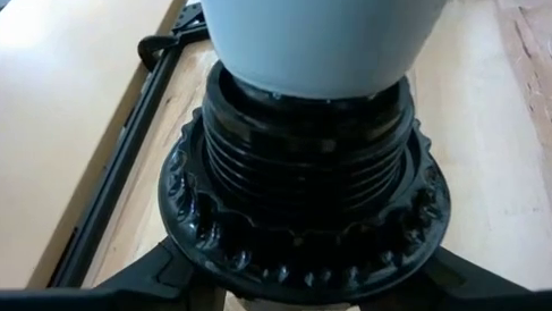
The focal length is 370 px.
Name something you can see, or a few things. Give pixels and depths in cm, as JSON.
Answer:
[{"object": "black socket", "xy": [306, 203], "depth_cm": 6.3}]

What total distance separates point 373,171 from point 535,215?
28.5 cm

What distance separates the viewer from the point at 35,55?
77.9 cm

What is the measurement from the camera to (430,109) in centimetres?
36.8

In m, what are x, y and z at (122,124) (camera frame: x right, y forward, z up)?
(-0.232, 0.539, 0.047)

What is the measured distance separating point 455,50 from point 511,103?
89mm

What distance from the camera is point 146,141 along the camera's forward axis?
1.593 feet

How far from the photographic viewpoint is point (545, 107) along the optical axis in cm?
33.0

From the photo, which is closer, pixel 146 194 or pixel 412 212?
pixel 412 212

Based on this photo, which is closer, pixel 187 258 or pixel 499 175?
pixel 187 258

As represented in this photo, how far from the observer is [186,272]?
6.4 cm

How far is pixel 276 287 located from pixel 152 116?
486 mm

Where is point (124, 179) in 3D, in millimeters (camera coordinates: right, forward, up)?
(-192, 452, -31)

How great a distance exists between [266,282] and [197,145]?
0.102ft

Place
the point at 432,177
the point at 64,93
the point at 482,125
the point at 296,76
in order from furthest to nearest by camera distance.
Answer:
the point at 64,93, the point at 482,125, the point at 432,177, the point at 296,76

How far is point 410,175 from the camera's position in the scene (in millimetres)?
73

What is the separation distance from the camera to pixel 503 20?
15.77 inches

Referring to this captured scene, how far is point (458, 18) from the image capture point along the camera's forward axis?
42.6 centimetres
